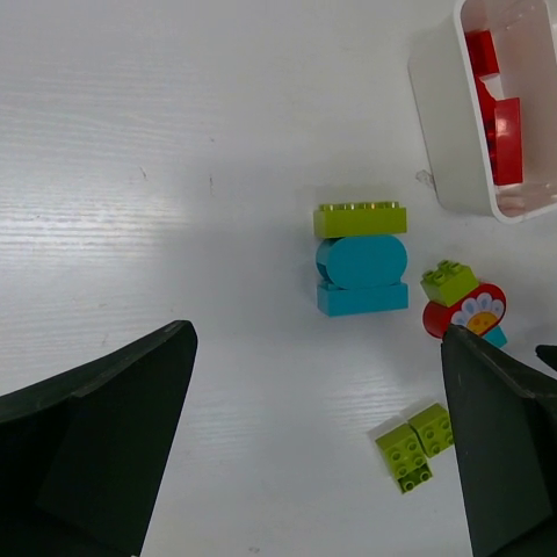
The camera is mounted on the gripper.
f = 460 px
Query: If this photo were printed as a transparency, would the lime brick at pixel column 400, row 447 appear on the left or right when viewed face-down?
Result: left
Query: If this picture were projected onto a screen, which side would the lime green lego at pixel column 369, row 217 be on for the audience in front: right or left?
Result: right
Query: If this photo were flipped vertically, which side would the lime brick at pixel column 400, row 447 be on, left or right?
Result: right
